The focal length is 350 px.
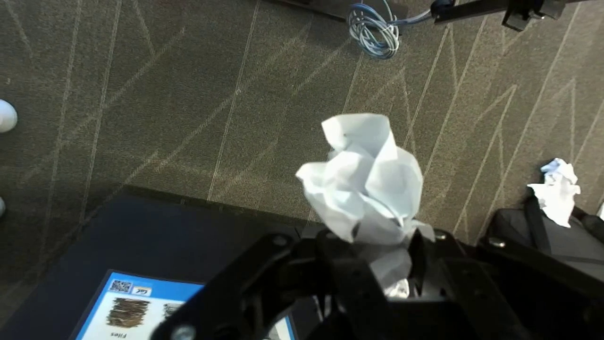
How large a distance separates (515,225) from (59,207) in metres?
1.323

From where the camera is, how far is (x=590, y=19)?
3.419 feet

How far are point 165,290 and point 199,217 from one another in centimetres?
32.0

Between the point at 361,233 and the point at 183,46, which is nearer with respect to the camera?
the point at 361,233

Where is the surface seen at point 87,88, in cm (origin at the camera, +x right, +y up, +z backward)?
(-52.4, 20.3, -84.0)

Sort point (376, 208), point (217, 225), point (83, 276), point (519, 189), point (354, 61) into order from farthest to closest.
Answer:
point (519, 189), point (354, 61), point (217, 225), point (83, 276), point (376, 208)

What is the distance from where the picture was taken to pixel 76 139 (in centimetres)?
86.6

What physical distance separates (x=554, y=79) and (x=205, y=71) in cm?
105.1

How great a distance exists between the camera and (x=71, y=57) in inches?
32.15

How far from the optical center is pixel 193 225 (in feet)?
2.609

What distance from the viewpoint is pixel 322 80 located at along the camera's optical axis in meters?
0.950

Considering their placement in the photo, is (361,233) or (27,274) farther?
(27,274)

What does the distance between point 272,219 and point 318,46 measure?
1.676 ft

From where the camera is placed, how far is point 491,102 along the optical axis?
105.9cm

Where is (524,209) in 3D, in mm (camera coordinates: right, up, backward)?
(744, -128, -1162)

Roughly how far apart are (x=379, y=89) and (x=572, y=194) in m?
0.756

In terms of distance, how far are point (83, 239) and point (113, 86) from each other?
413 mm

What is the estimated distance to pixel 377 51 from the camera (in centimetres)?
69.2

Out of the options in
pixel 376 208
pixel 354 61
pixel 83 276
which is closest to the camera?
pixel 376 208

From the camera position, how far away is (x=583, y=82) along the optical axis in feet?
3.621

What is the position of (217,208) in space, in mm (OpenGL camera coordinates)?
(-244, -105, -994)

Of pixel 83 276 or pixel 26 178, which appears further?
pixel 26 178

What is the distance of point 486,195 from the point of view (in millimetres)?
1151
